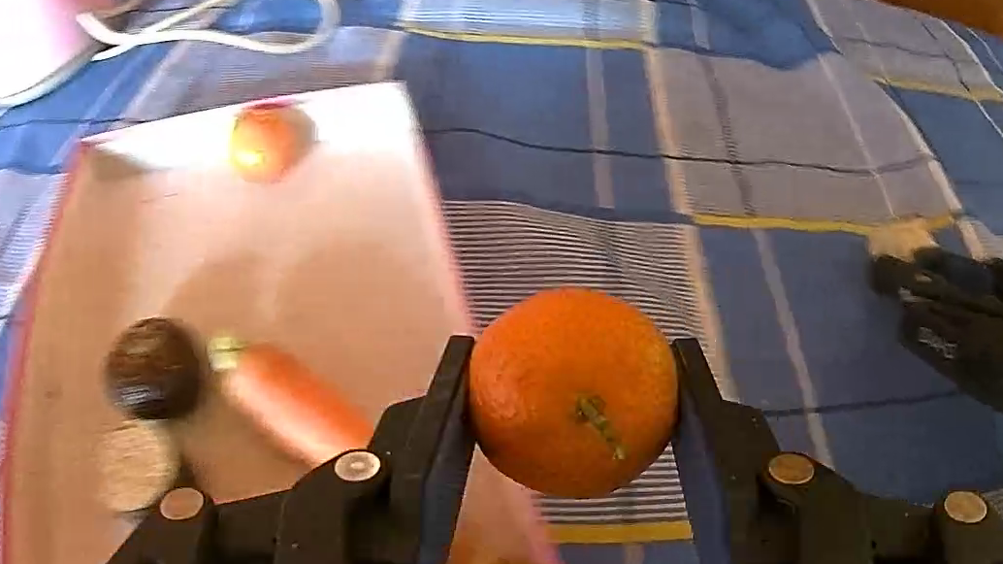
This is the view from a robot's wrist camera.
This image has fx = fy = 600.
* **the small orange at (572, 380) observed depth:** 9.3 centimeters
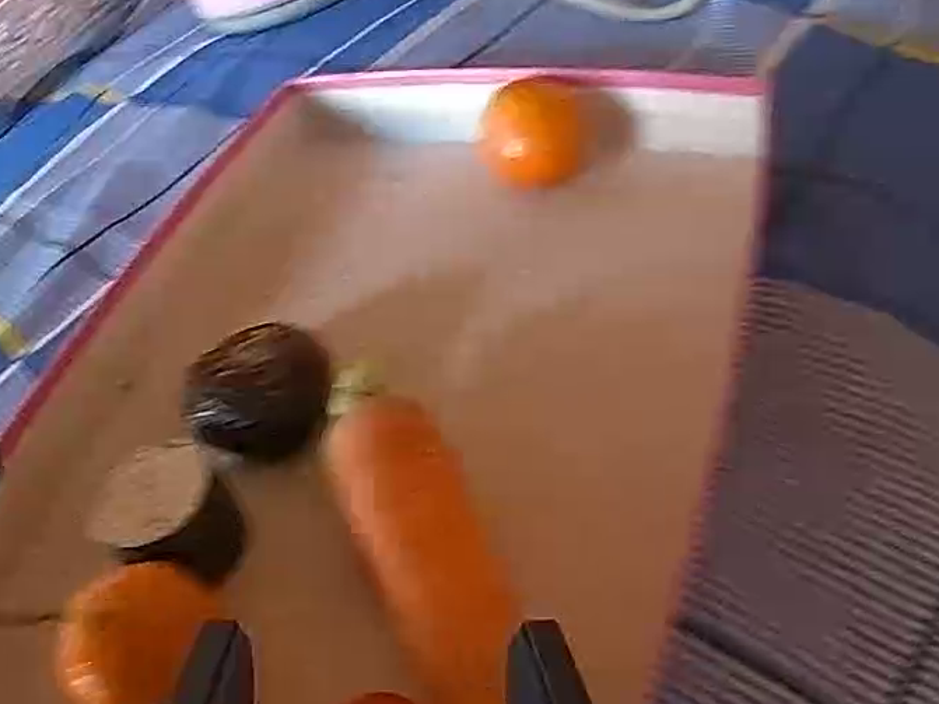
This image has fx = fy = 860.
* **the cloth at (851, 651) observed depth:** 15.9 centimeters
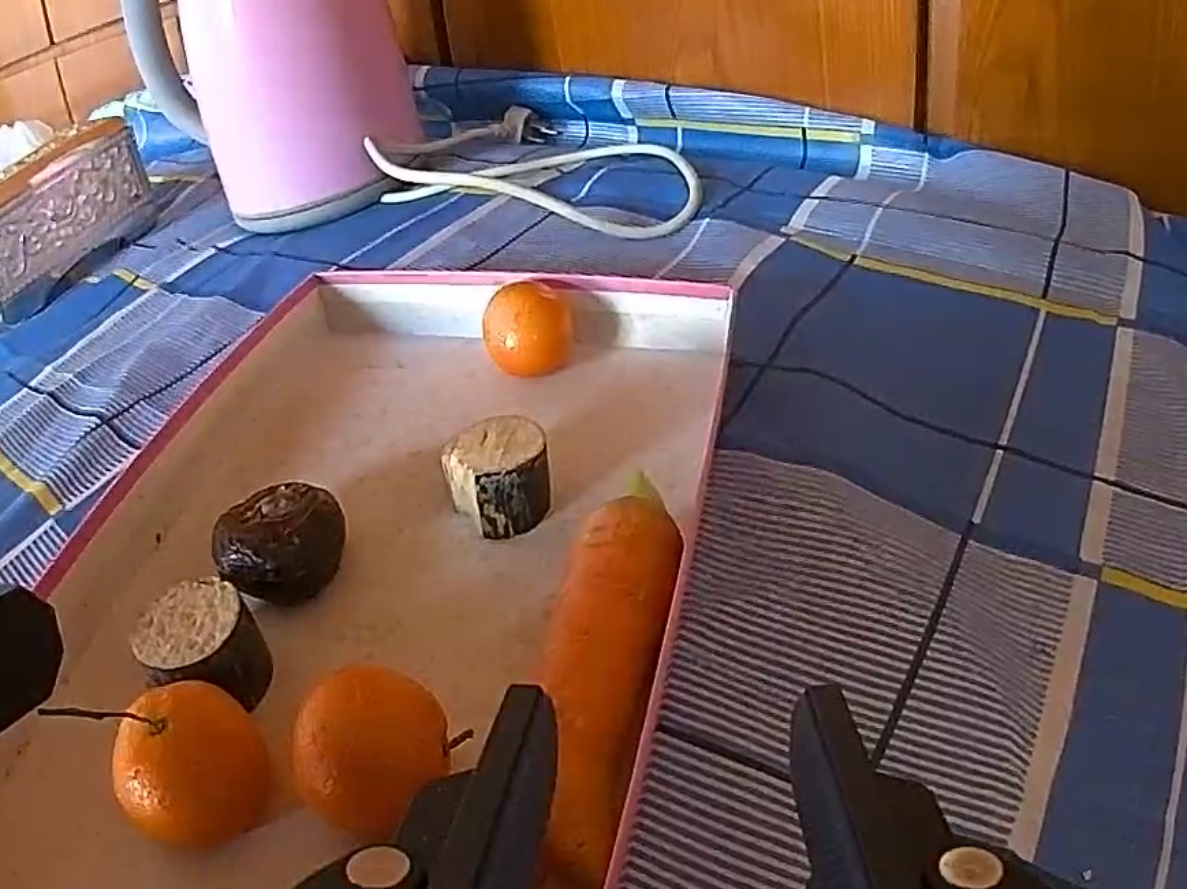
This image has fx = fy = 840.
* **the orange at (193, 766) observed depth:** 16.1 centimeters
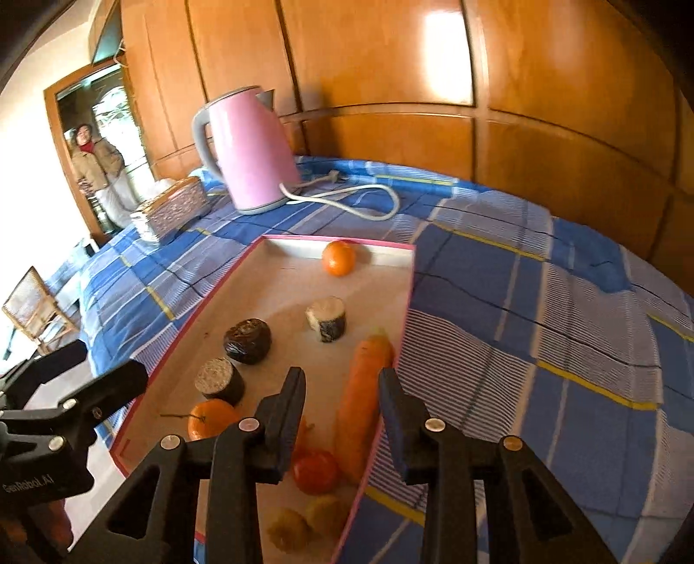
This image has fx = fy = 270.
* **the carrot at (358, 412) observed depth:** 15.9 centimeters
